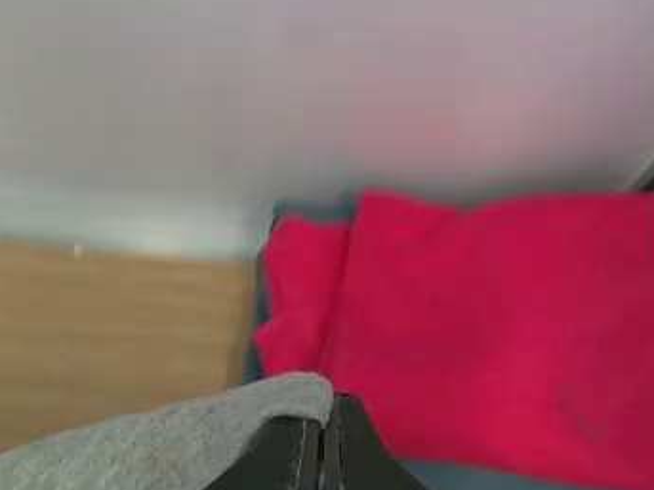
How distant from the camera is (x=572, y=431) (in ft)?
1.197

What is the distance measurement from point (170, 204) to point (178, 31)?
164 millimetres

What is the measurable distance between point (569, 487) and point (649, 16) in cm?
24.0

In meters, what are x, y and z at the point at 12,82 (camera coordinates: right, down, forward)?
(-0.172, -0.088, 0.420)

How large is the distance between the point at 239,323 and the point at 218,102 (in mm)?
151

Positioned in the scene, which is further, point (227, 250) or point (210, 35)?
point (227, 250)

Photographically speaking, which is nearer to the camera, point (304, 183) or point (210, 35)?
point (210, 35)

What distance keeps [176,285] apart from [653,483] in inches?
12.49

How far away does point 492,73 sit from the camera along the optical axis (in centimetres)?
40.2

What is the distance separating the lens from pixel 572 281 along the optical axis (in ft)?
1.352

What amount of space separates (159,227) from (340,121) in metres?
0.166

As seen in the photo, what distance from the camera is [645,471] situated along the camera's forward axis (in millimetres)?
364

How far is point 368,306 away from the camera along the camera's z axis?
0.411 meters

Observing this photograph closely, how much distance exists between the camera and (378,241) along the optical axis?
1.473 feet

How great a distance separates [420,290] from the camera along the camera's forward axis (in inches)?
16.38

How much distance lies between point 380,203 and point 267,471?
0.380 metres

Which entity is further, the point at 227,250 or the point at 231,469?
the point at 227,250

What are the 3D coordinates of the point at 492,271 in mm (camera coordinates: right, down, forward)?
(92, 15, 416)

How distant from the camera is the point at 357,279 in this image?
42.7 centimetres

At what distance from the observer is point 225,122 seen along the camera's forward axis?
0.445 m

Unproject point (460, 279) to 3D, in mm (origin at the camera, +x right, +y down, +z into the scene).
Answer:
(75, 20, 417)

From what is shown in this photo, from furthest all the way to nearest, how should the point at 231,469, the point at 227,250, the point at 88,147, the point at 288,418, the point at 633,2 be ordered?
the point at 227,250, the point at 88,147, the point at 633,2, the point at 288,418, the point at 231,469

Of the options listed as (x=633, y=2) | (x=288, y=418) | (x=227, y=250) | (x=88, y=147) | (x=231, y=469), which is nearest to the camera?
(x=231, y=469)
